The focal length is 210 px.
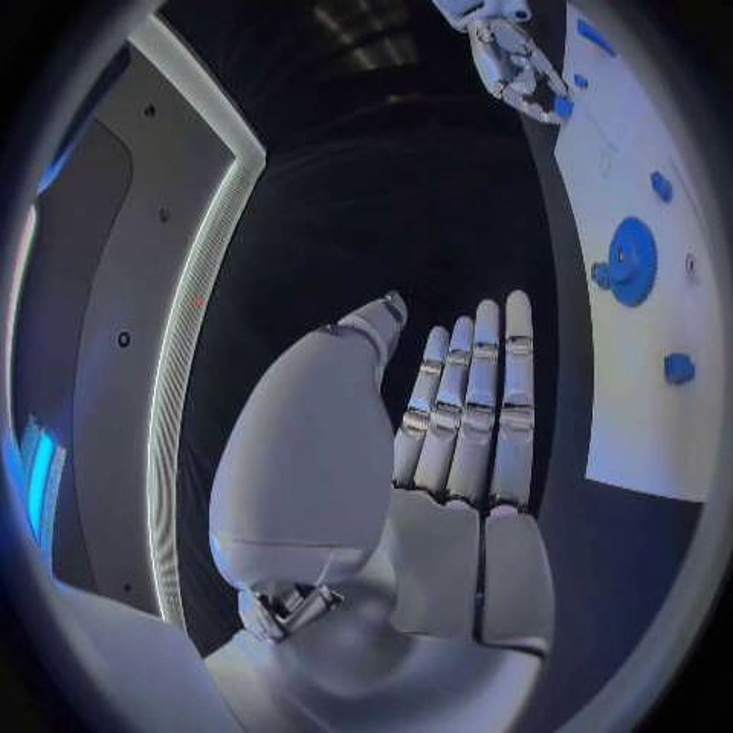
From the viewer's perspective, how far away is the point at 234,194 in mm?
955

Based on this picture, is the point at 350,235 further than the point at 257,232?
No

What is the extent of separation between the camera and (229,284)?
0.874 metres

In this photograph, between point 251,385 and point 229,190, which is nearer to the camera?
point 251,385

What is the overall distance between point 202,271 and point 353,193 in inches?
35.92

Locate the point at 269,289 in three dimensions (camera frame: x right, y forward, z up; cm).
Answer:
(-39.1, 72.8, 23.9)

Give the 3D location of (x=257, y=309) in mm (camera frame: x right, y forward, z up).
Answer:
(-444, 731, 179)

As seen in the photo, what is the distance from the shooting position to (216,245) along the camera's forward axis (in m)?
0.927

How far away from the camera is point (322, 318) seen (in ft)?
1.963

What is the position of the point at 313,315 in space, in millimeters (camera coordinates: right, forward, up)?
(-173, 612, 125)

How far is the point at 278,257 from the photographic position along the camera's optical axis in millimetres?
751

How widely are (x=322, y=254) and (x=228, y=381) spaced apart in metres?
0.548

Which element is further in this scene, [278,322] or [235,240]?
[235,240]

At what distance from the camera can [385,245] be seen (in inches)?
22.30

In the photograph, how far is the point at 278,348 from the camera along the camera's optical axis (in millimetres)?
644

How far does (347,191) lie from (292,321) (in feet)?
1.503

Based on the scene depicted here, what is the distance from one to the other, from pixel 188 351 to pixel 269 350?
0.695 meters

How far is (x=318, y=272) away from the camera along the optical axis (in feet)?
2.118

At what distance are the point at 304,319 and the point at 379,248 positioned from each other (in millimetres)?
287

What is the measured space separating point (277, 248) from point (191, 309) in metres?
0.617

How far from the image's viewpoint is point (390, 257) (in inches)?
21.91
